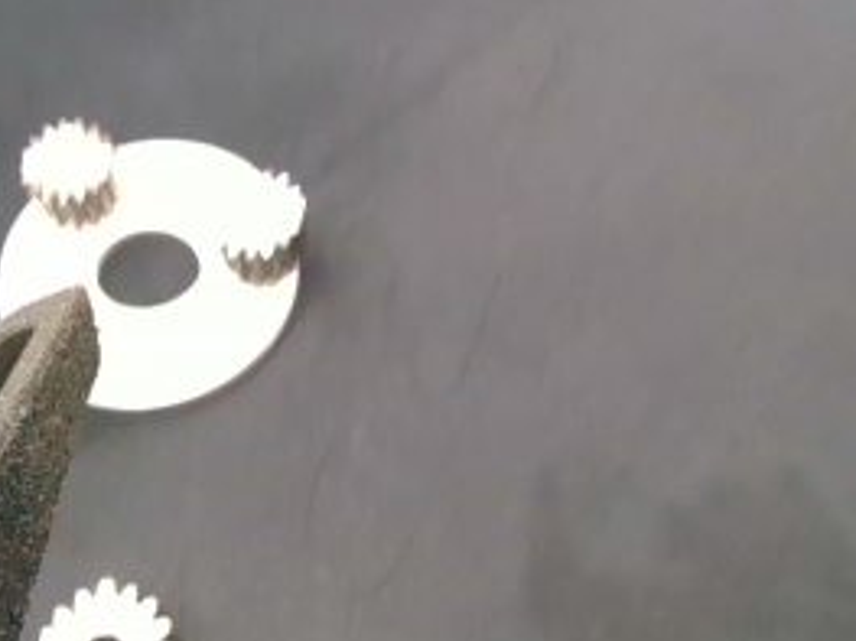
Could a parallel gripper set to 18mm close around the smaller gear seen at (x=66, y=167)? no
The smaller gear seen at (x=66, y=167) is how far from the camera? It's about 487mm away.
